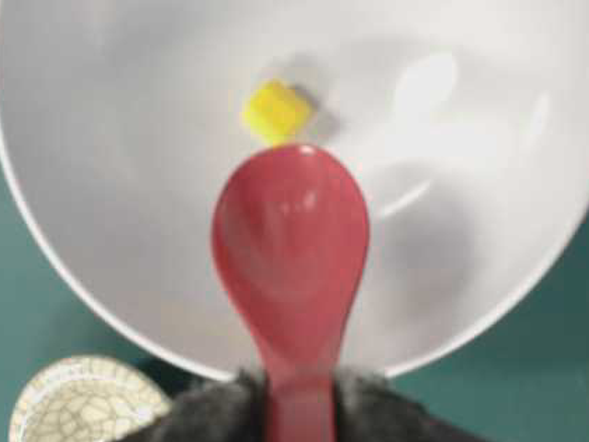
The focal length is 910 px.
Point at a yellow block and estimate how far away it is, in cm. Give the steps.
Location: (276, 109)
Opposite edges: (255, 92), (297, 134)
Size in the image = sqrt((297 - 255)^2 + (134 - 92)^2) = 59 px
Actual size: about 1.5 cm
Distance from the camera = focal length * actual size / size in the image = 910 * 1.5 / 59 = 23.1 cm
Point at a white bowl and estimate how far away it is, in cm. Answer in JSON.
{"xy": [121, 265], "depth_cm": 22.9}
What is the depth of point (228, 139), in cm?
25.0
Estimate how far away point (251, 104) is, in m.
0.234
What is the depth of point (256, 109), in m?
0.233
